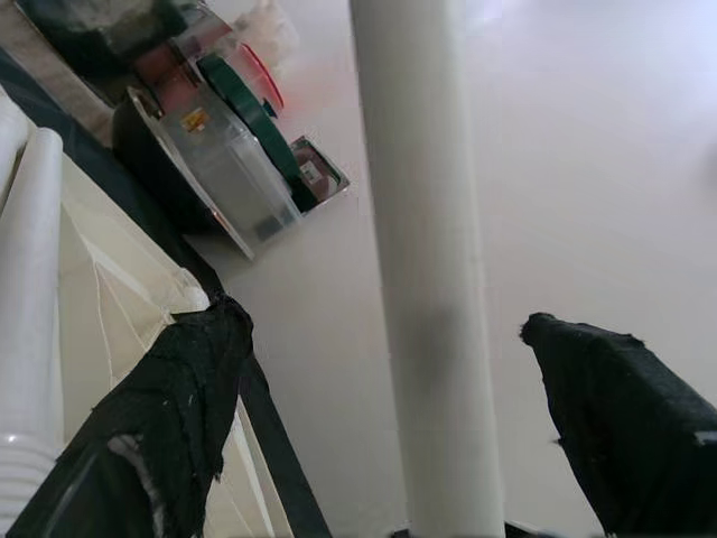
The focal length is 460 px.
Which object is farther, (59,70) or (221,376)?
(59,70)

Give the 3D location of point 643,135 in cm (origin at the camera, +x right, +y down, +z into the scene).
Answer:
(55.0, -26.6, 91.9)

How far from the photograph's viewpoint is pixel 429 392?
0.106 metres

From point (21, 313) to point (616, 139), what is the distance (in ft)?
3.343

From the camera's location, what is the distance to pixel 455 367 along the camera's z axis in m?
0.106

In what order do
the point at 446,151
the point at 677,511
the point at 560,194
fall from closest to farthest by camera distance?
1. the point at 677,511
2. the point at 446,151
3. the point at 560,194

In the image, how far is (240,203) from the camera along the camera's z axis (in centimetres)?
99.4

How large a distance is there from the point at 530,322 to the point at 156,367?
0.074 metres

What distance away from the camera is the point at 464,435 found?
0.348 feet

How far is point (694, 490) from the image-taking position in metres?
0.062

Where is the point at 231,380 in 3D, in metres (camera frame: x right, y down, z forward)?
(-0.027, 0.022, 0.090)

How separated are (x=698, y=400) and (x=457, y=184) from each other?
0.205ft

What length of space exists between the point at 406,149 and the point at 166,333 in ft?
0.212

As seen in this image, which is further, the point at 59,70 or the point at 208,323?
the point at 59,70

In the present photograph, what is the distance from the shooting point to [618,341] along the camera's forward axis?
3.12 inches

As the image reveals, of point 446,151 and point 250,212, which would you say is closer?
point 446,151

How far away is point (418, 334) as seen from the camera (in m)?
0.110

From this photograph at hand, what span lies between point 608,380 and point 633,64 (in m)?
1.158

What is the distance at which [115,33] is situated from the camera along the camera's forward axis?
0.928m

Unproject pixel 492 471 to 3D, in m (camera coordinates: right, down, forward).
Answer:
(0.032, 0.051, 0.117)

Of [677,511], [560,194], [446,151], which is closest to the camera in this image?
[677,511]

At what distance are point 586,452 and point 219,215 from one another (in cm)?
93.9

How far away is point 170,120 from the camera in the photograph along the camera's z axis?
88.4 cm
